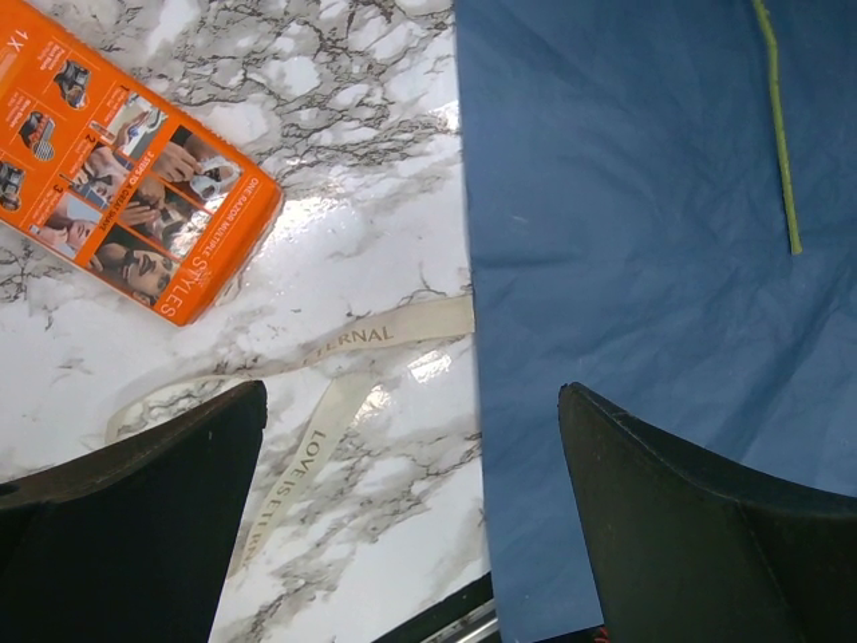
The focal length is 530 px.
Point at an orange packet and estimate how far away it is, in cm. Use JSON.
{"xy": [114, 180], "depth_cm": 27.8}
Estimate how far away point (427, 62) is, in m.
0.318
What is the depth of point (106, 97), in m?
0.271
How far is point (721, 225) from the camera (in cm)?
36.9
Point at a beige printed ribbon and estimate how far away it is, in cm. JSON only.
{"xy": [442, 318], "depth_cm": 34.7}
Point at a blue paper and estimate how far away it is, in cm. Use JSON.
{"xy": [638, 275], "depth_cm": 36.5}
